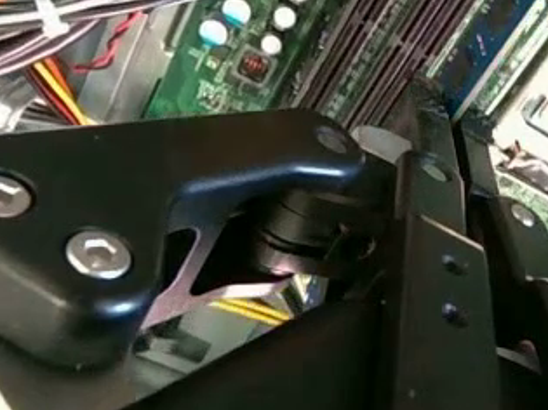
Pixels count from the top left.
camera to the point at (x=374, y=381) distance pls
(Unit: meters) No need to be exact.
From the lens, the point at (x=374, y=381) is about 0.07 m away.
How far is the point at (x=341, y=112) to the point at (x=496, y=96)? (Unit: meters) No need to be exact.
The point at (x=496, y=96) lies at a distance from the point at (x=341, y=112) of about 0.05 m.
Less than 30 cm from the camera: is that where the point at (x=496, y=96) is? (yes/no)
yes
